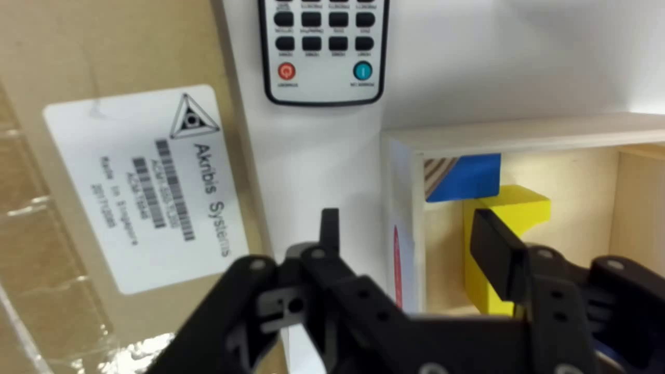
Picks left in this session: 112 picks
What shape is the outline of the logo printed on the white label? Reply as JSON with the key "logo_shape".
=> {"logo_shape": "triangle"}
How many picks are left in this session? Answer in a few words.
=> 112 picks
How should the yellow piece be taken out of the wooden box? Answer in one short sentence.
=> Grip it gently by its sides and lift it straight up, clear of the box walls.
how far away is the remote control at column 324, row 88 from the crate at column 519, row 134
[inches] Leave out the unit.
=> 3.5
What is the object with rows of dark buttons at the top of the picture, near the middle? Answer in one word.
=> Remote
